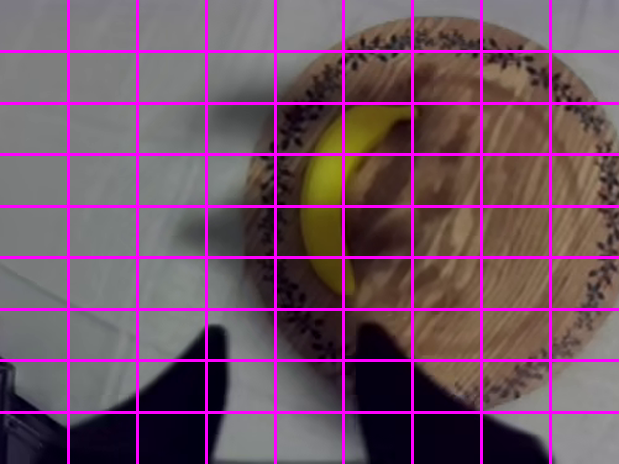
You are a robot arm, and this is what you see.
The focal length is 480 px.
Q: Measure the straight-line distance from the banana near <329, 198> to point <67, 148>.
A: Close to 25.7cm.
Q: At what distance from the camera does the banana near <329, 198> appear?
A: Its depth is about 33.4cm.
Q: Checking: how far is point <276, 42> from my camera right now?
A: Roughly 37.2cm from the viewpoint.
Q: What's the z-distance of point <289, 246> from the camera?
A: The camera is 36.7cm from point <289, 246>.
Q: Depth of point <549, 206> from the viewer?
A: It's about 33.9cm away.
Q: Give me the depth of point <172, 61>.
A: About 38.7cm.
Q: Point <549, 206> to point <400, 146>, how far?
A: ~12.6cm
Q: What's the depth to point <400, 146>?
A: The camera is 35.9cm from point <400, 146>.
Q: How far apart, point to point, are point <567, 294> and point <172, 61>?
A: Looks like 38.0cm.
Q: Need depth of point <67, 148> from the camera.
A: Around 40.6cm.
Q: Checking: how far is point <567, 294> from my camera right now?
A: That's 33.4cm.
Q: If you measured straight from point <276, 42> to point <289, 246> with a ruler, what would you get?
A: I'd say 16.7cm.
